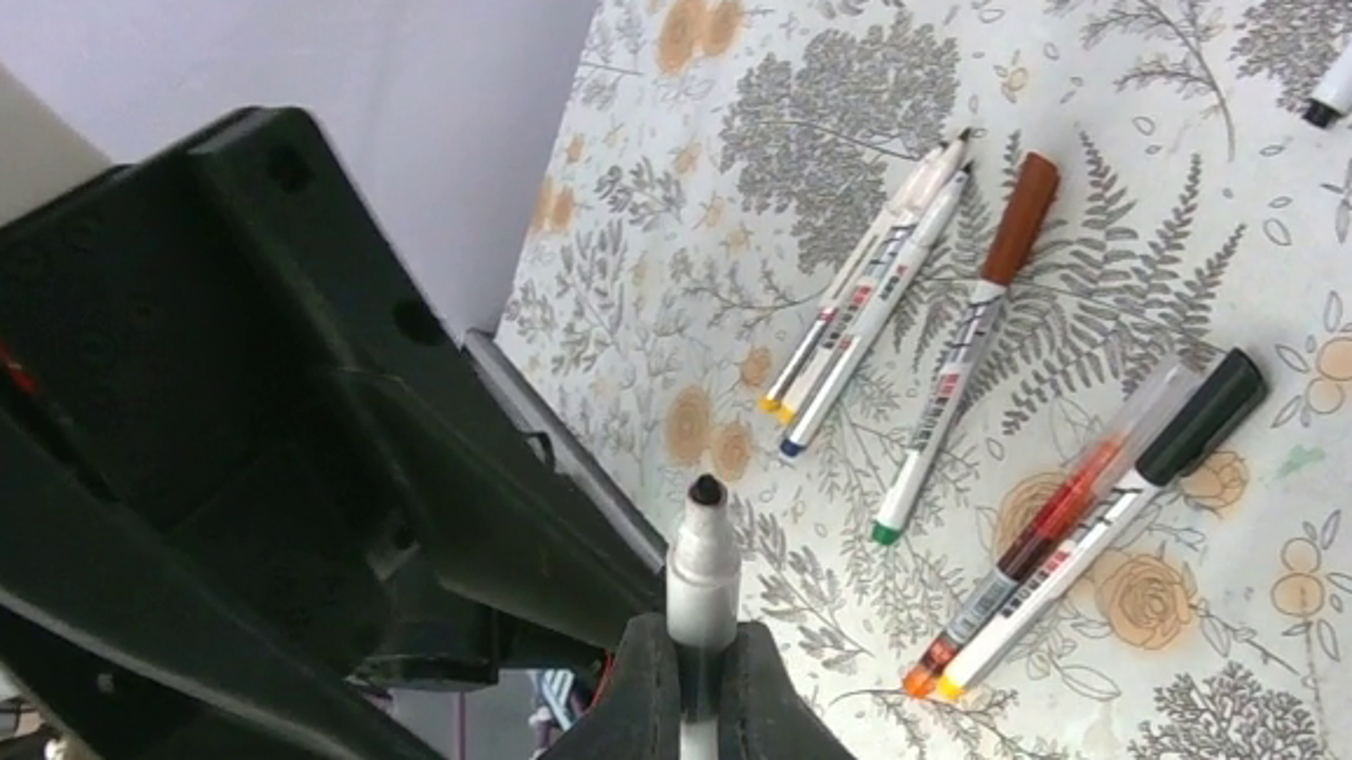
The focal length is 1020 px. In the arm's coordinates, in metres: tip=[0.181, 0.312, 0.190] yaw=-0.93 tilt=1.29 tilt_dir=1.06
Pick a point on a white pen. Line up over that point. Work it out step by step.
White pen: pixel (700, 590)
Where the gripper would land: (1312, 665)
Gap right in the picture ≈ 0.024 m (as if seen from straight overhead; perspective puts the point's pixel left of the landing spot)
Gap up in the picture ≈ 0.003 m
Picture right, in the arm's axes = (cos(yaw), sin(yaw)) = (cos(-0.93), sin(-0.93)) = (0.598, -0.802)
Picture up, in the arm's axes = (-sin(yaw), cos(yaw)) = (0.802, 0.598)
Move = gap right × picture right + gap up × picture up = 0.024 × (0.598, -0.802) + 0.003 × (0.802, 0.598) = (0.017, -0.017) m
Goal = tip + move = (0.181, 0.312) + (0.017, -0.017) = (0.198, 0.295) m
Distance to move = √(0.017² + (-0.017)²) = 0.024 m
Lined up to begin with (within 0.02 m)? 0.024 ≥ 0.02, so no
